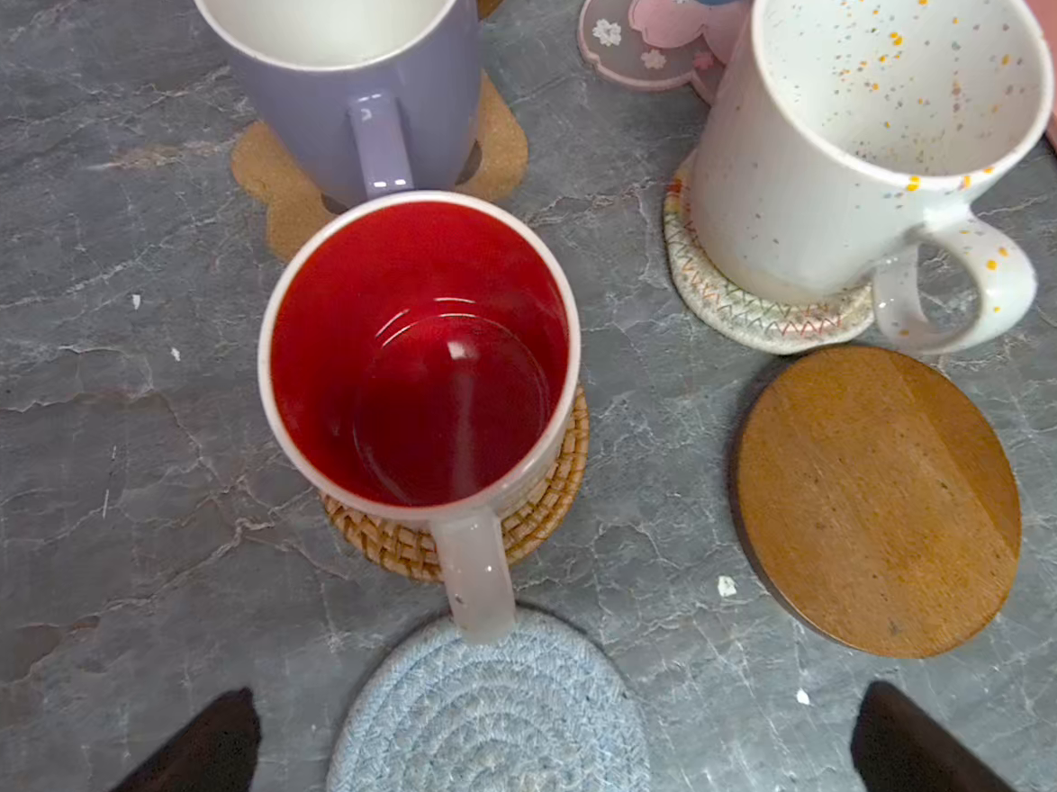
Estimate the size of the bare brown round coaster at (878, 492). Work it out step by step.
Actual size ~ 10.8 cm
Edge pixels: (783, 599), (975, 407)
Size in pixels = sqrt((975 - 783)**2 + (599 - 407)**2) = 272 px
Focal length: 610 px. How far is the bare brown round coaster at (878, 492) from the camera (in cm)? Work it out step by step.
Depth = focal length * actual size / size in pixels = 610 * 10.8 / 272 = 24.2 cm
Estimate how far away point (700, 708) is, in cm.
21.8
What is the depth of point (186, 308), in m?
0.252
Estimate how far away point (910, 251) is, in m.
0.198
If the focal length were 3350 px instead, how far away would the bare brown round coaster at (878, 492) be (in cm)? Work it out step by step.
Depth = focal length * actual size / size in pixels = 3350 * 10.8 / 272 = 133.0 cm
